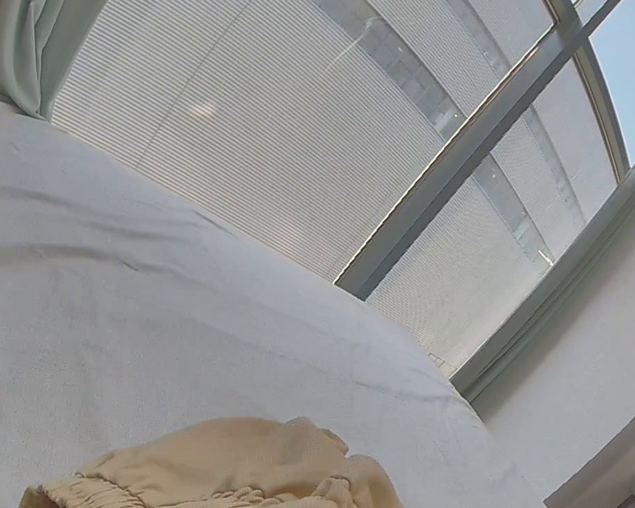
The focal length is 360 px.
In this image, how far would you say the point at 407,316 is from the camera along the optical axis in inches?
67.43

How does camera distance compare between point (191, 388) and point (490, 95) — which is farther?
point (490, 95)

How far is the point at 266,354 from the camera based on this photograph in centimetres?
57.7

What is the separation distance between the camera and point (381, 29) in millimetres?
1243

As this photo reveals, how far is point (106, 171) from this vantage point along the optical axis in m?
0.823

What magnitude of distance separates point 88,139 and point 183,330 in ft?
3.086

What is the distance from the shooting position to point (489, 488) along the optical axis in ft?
2.121

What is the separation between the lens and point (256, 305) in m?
0.738

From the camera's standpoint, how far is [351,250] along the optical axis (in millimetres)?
1579

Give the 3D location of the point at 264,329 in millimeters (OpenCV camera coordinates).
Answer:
(-99, 137, 652)

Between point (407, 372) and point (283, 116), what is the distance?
3.149ft

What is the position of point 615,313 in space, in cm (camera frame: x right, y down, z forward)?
(161.8, 23.5, 156.0)

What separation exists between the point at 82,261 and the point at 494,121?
4.938 feet

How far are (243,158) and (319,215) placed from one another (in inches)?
14.61

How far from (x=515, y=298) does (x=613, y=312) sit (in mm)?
572

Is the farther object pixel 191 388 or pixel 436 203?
pixel 436 203

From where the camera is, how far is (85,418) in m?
0.260

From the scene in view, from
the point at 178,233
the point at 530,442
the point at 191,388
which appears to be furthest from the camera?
the point at 530,442

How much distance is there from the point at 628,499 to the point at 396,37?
2.730 m

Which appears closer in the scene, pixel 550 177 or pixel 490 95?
pixel 490 95

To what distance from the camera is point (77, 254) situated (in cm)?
46.5

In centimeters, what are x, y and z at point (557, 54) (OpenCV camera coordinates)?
(99.5, -92.5, 132.1)

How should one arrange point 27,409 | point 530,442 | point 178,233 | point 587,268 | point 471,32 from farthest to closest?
point 587,268, point 530,442, point 471,32, point 178,233, point 27,409
